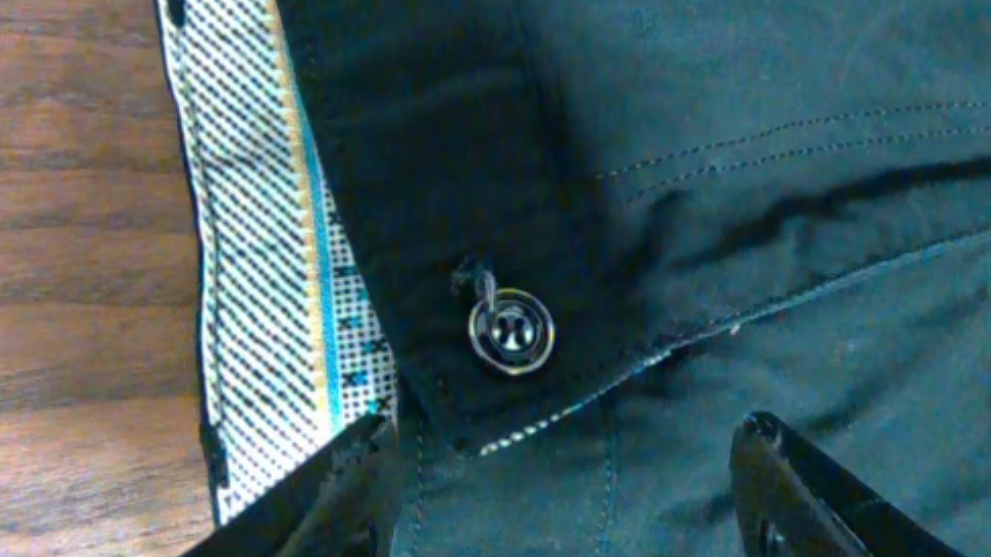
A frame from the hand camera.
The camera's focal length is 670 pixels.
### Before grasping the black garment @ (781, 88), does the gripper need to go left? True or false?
false

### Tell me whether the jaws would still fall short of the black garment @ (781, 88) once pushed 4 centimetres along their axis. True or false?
true

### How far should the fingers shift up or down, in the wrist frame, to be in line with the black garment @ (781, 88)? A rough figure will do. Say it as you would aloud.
three centimetres up

